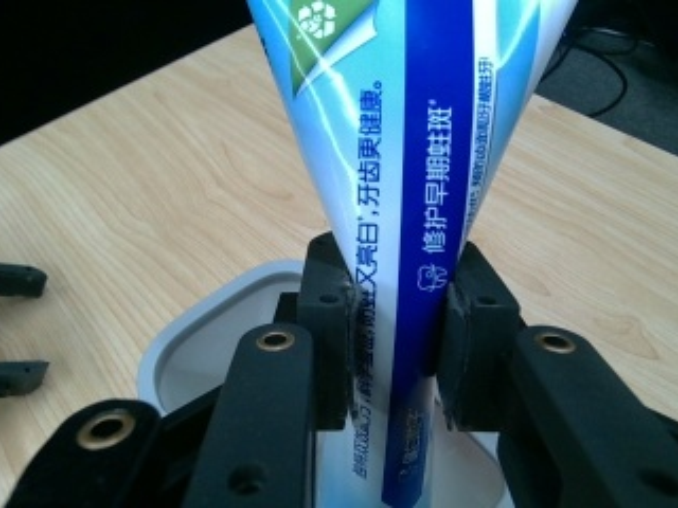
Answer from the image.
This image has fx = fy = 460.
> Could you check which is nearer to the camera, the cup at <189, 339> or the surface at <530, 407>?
the surface at <530, 407>
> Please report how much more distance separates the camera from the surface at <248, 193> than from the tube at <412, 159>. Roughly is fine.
~29 centimetres
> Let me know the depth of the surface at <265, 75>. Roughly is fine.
~46 centimetres
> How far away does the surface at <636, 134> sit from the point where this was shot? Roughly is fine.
~130 centimetres
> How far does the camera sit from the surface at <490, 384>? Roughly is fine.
~8 centimetres
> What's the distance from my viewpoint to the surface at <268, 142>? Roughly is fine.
~39 centimetres
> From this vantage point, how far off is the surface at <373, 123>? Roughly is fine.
~7 centimetres
